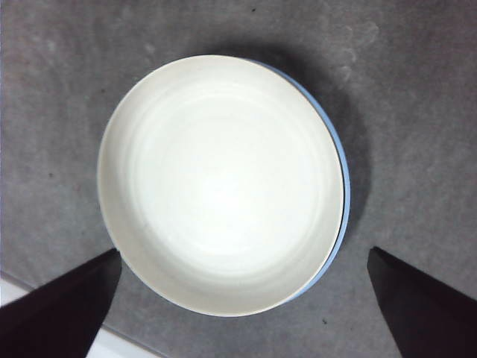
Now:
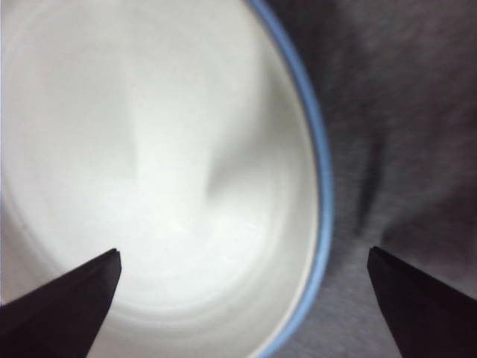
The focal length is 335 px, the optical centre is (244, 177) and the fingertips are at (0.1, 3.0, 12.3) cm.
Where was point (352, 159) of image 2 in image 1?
[358, 178]
